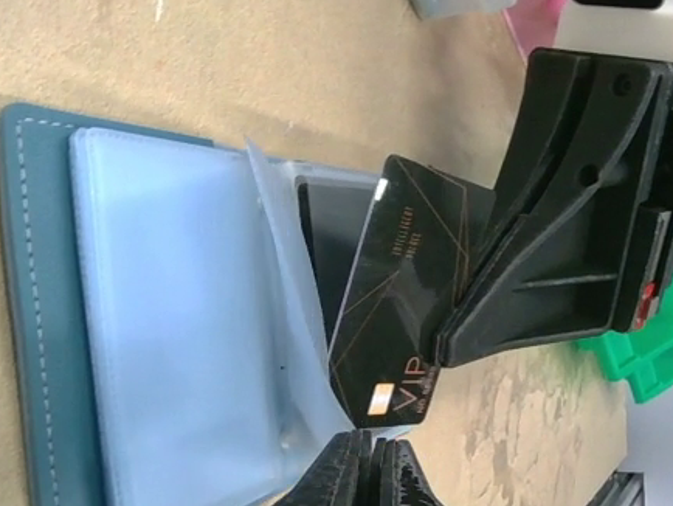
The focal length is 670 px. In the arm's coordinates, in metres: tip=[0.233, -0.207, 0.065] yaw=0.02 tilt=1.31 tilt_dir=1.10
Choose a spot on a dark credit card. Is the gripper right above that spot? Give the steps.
Dark credit card: pixel (414, 266)
Going straight down, the gripper lands at: (213, 449)
Error right in the picture ≈ 0.053 m
Error up in the picture ≈ 0.059 m
Picture right, in the arm's axes = (cos(yaw), sin(yaw)) = (cos(0.02), sin(0.02)) = (1.000, 0.020)
Picture up, in the arm's axes = (-sin(yaw), cos(yaw)) = (-0.020, 1.000)
Move = error right * picture right + error up * picture up = 0.053 * (1.000, 0.020) + 0.059 * (-0.020, 1.000) = (0.052, 0.060) m
Target = tip + move = (0.233, -0.207) + (0.052, 0.060) = (0.285, -0.147) m
Length of the move = sqrt(0.052^2 + 0.060^2) = 0.079 m
Lined up (within 0.02 m)? 0.079 >= 0.02, so no
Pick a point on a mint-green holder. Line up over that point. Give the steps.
Mint-green holder: pixel (647, 357)
Going straight down, the gripper lands at: (213, 449)
Error right in the picture ≈ 0.428 m
Error up in the picture ≈ 0.081 m
Picture right, in the arm's axes = (cos(yaw), sin(yaw)) = (cos(0.02), sin(0.02)) = (1.000, 0.020)
Picture up, in the arm's axes = (-sin(yaw), cos(yaw)) = (-0.020, 1.000)
Move = error right * picture right + error up * picture up = 0.428 * (1.000, 0.020) + 0.081 * (-0.020, 1.000) = (0.426, 0.090) m
Target = tip + move = (0.233, -0.207) + (0.426, 0.090) = (0.659, -0.117) m
Length of the move = sqrt(0.426^2 + 0.090^2) = 0.435 m
Lined up before the move (within 0.02 m)? 0.435 >= 0.02, so no
